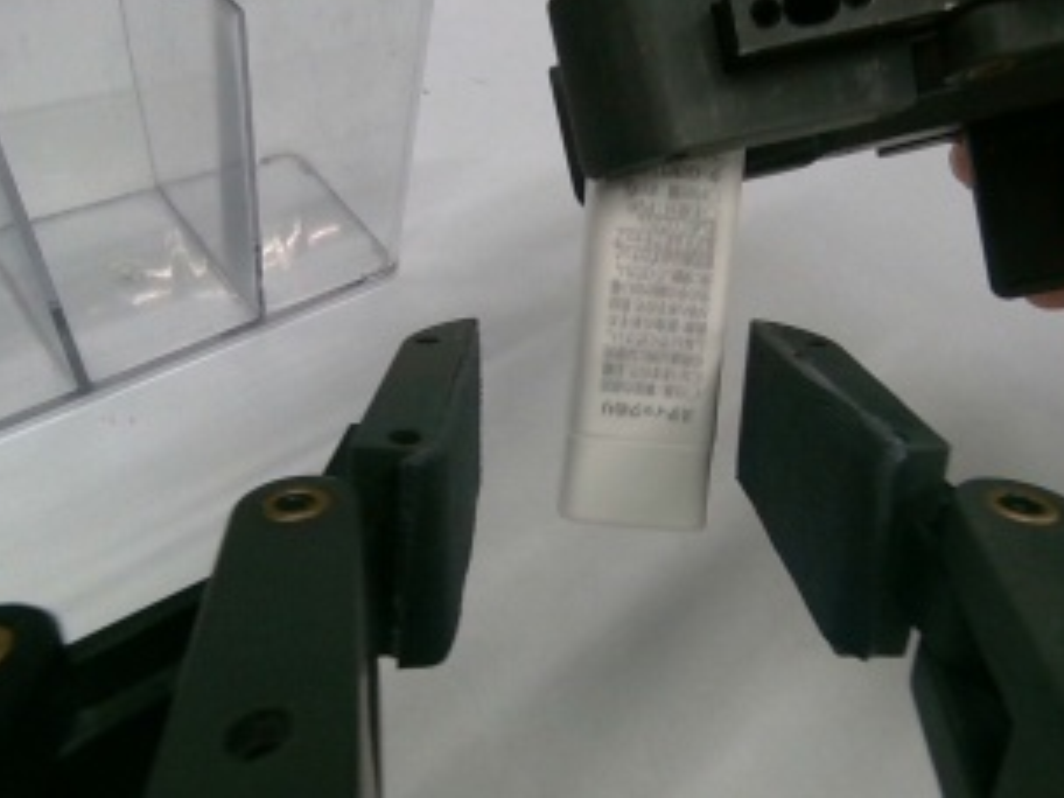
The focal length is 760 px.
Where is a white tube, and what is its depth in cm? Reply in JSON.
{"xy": [659, 211], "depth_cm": 9.9}
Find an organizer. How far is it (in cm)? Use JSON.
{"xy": [113, 124], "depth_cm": 12.5}
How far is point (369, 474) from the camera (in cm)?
6.7
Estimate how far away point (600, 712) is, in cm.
15.2
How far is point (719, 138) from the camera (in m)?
0.087
